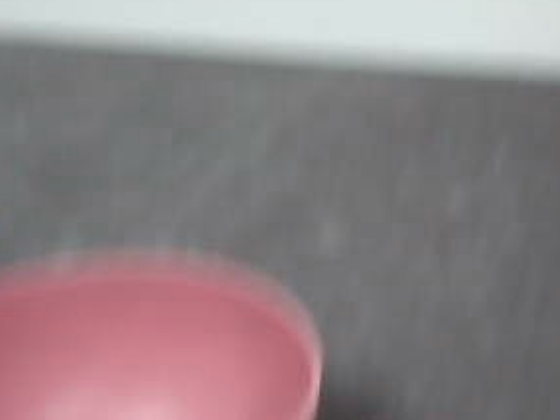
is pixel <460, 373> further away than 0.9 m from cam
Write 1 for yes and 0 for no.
0
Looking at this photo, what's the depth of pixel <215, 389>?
33.1 cm or so.
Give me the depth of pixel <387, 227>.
Roughly 51.5 cm.
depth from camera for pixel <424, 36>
About 78.1 cm.
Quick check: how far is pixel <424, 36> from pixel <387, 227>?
Just about 31.7 cm.
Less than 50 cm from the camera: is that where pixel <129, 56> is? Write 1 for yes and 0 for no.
0
